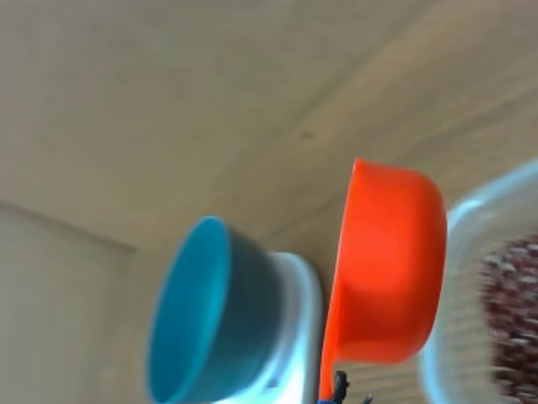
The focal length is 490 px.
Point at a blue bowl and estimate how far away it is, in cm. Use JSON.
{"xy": [198, 371], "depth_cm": 35.9}
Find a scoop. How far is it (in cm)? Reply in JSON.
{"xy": [386, 286], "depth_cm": 12.3}
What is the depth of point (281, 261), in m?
0.448
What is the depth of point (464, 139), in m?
0.363
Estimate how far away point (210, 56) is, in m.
0.552
